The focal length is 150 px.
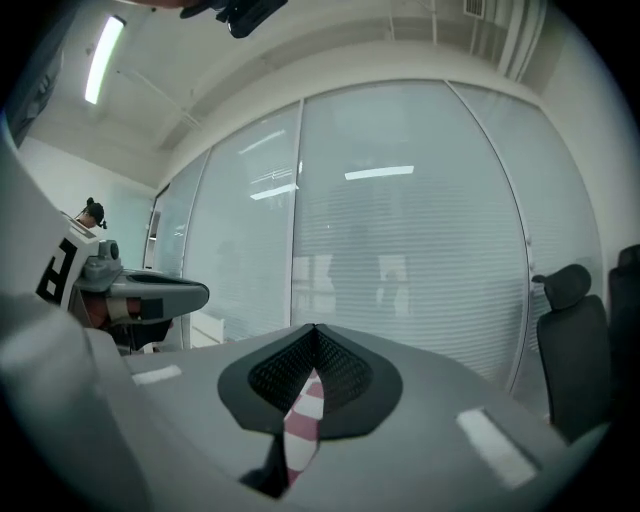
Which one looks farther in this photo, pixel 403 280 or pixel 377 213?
pixel 377 213

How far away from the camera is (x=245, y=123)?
38.63 inches

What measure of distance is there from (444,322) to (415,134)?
0.82 m

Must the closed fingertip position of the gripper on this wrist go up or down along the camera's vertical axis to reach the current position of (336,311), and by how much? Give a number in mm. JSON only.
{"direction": "down", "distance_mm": 174}

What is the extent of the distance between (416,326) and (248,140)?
1.50m

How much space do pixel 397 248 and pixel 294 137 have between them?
842mm

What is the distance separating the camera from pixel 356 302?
21.32 inches

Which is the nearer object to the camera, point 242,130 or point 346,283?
point 346,283

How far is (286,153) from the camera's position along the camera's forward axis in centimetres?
76.5

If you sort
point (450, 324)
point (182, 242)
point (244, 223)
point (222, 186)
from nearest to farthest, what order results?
1. point (450, 324)
2. point (244, 223)
3. point (222, 186)
4. point (182, 242)

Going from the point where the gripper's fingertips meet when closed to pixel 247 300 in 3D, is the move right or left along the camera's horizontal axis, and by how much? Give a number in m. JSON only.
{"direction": "left", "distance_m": 0.361}

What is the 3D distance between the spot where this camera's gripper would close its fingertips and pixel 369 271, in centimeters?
47.6

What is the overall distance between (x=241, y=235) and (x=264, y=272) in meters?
0.27

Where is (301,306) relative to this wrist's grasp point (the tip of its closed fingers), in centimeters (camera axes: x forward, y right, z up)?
(50.5, -7.1, -17.2)

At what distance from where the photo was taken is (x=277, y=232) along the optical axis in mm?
700

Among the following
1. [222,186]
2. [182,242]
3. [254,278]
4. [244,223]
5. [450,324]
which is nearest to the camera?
[450,324]

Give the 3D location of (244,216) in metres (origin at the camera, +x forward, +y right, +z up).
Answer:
(0.792, -0.427, 0.207)

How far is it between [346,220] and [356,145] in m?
0.39

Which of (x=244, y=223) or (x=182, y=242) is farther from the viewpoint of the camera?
(x=182, y=242)

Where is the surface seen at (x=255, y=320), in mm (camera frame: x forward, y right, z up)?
(674, -317, -332)

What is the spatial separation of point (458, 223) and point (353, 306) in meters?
0.51

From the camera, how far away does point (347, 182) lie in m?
0.62

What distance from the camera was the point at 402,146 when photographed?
0.55 metres

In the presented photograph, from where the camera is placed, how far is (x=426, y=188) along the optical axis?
502mm

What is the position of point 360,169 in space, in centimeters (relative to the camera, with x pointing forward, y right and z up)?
(60.7, 17.9, 37.0)

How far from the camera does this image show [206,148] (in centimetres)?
117.2

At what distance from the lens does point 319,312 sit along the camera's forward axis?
1.912ft
